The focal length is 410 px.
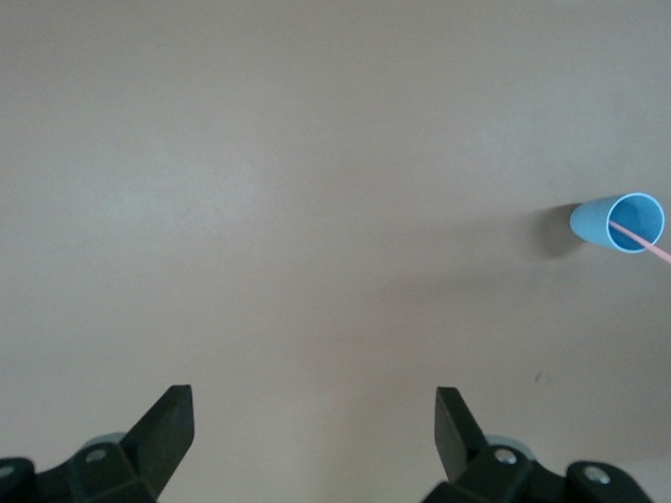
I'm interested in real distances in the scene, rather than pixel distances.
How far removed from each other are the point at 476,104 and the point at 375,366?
16.75 inches

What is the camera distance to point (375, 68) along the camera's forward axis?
596 millimetres

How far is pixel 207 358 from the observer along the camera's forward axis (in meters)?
0.636

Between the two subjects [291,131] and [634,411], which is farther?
[634,411]

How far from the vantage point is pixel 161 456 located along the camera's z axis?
4.93 inches

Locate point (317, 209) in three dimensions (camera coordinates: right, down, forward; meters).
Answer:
(-0.026, -0.062, 0.616)

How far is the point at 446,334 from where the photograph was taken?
0.641 meters

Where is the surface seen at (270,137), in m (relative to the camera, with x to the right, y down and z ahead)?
(-0.095, -0.166, 0.603)

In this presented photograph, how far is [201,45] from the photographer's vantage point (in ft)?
1.926

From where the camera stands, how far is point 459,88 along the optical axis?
602 millimetres

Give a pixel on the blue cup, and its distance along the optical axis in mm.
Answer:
(618,224), 557 mm

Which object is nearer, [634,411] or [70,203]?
[70,203]

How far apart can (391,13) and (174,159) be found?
0.377m

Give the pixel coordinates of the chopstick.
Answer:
[647, 244]

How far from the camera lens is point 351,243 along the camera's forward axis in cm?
62.2

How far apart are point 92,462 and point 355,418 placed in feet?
1.964

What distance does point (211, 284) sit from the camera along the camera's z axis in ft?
2.048

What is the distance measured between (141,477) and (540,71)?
688 mm
